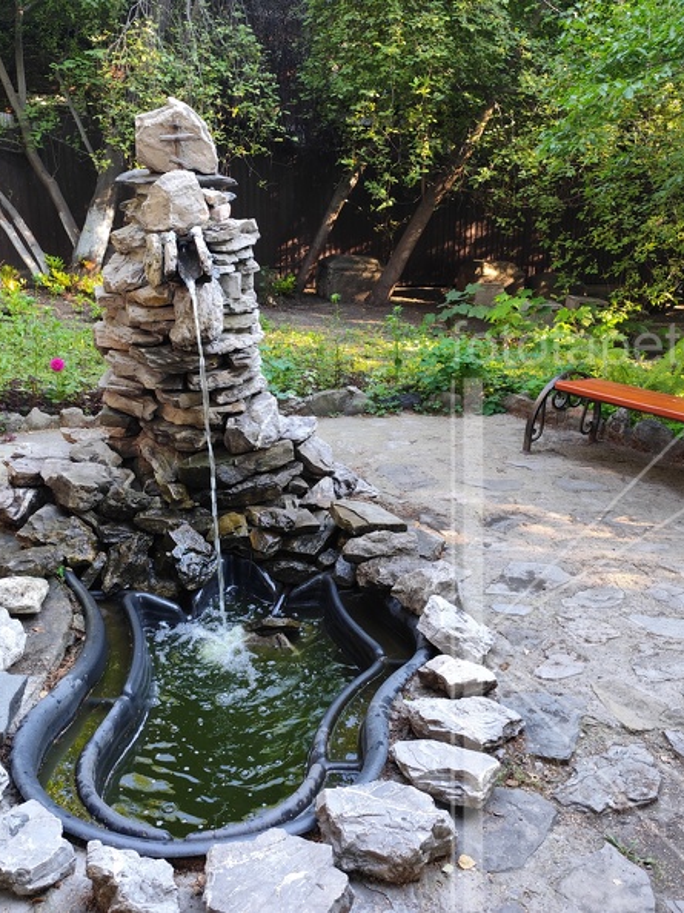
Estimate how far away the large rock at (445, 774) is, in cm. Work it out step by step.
Edges: (390, 752), (496, 780)
True size ≈ 30.5 cm
Apparent size = √((496 - 390)² + (780 - 752)²) = 110 px
Focal length ≈ 810 px
Depth = focal length · true size / apparent size = 810 · 30.5 / 110 = 224.6 cm
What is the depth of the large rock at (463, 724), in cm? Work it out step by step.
Edges: (409, 724), (523, 724)
True size ≈ 35.1 cm
Apparent size = 523 - 409 = 114 px
Depth = focal length · true size / apparent size = 810 · 35.1 / 114 = 249.4 cm
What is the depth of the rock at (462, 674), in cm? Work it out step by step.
Edges: (420, 667), (494, 689)
True size ≈ 26.0 cm
Apparent size = √((494 - 420)² + (689 - 667)²) = 77 px
Depth = focal length · true size / apparent size = 810 · 26.0 / 77 = 273.5 cm
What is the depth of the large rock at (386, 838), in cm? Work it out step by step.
Edges: (321, 832), (455, 832)
True size ≈ 33.2 cm
Apparent size = 455 - 321 = 134 px
Depth = focal length · true size / apparent size = 810 · 33.2 / 134 = 200.7 cm
